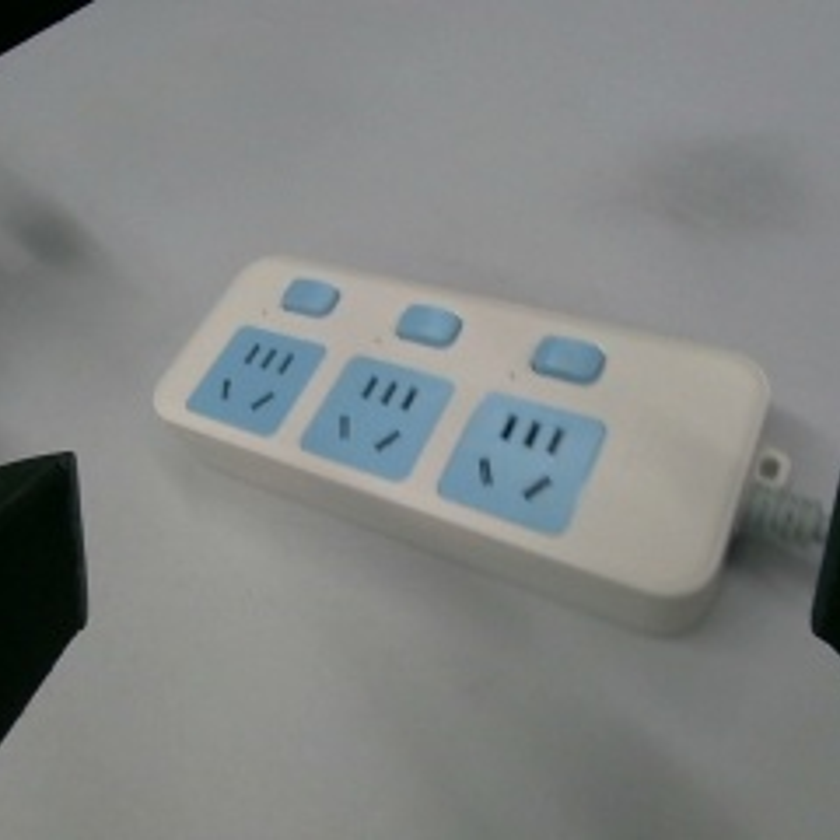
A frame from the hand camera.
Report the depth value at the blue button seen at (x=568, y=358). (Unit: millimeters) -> Roughly 205 mm.
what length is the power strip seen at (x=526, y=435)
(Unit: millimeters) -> close to 164 mm
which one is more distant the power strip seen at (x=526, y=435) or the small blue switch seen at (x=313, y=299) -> The small blue switch is the farther one.
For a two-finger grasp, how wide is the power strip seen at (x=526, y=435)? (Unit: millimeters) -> I'd say 74 mm.
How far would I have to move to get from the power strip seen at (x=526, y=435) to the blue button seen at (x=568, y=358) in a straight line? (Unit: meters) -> Just about 0.026 m.
